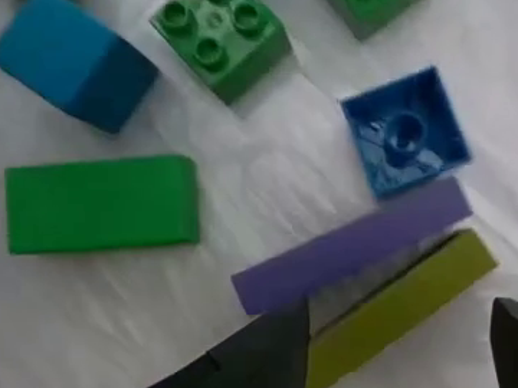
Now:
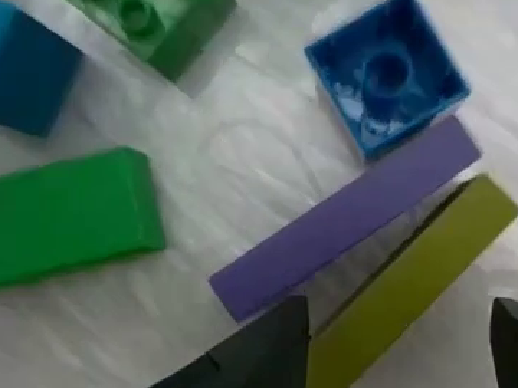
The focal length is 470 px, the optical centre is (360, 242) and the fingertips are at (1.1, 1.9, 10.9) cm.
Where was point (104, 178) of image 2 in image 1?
[158, 178]
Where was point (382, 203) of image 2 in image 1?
[385, 237]
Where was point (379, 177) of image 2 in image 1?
[386, 216]
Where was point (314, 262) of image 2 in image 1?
[322, 276]
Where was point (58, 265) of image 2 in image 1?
[109, 243]
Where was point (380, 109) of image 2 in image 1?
[396, 159]
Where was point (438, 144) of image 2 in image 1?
[437, 198]
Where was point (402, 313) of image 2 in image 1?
[389, 330]
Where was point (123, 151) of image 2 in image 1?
[178, 158]
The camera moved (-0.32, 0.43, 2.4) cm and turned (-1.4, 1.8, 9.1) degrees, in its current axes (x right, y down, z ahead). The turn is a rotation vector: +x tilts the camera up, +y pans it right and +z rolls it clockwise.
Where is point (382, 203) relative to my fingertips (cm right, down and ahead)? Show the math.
In image 1: (385, 237)
Lens distortion: small
With the camera's turn undone = (385, 237) rotated by (1.4, -1.8, -9.1) degrees = (368, 223)
Shift in y = 223 - 203 = 20 px
Pixels from centre = 223 - 242 = -19 px
Depth = (focal length * move down - pixels from centre * move ahead) / shift = (470 * 0.43 - (-19) * 2.4) / 20 = (202.1 - (-45.6)) / 20 = 247.7 / 20 = 12.4 cm
Right of the camera = (x - centre x) * depth / focal length = (382 - 360) * 12.4 / 470 = 0.6 cm
Down from the camera = (y - centre y) * depth / focal length = (203 - 242) * 12.4 / 470 = -1.0 cm
From the fingertips = (right, down, depth) - fingertips = (0.6, -1.0, 12.4) - (1.1, 1.9, 10.9) = (-0.5, -2.9, 1.5) cm
Is that point where the fingertips would close? no
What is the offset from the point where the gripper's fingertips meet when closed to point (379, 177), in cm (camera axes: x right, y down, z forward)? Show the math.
In image 1: (386, 216)
Lens distortion: small
With the camera's turn undone = (386, 216) rotated by (1.4, -1.8, -9.1) degrees = (366, 202)
Shift in y = 202 - 177 = 25 px
Pixels from centre = 202 - 242 = -40 px
Depth = (focal length * move down - pixels from centre * move ahead) / shift = (470 * 0.43 - (-40) * 2.4) / 25 = (202.1 - (-96)) / 25 = 298.1 / 25 = 11.9 cm
Right of the camera = (x - centre x) * depth / focal length = (379 - 360) * 11.9 / 470 = 0.5 cm
Down from the camera = (y - centre y) * depth / focal length = (177 - 242) * 11.9 / 470 = -1.6 cm
From the fingertips = (right, down, depth) - fingertips = (0.5, -1.6, 11.9) - (1.1, 1.9, 10.9) = (-0.6, -3.5, 1.0) cm
Is that point where the fingertips would close? no
